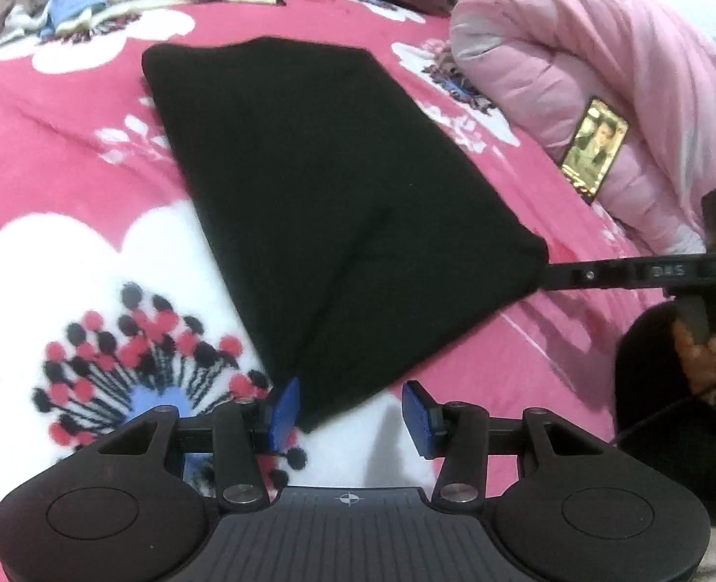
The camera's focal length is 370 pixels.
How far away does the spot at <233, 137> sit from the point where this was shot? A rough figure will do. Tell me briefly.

20 cm.

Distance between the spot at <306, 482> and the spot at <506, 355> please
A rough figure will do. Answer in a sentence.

My estimate is 15 cm.

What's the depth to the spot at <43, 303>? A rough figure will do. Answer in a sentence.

It's 12 cm away.

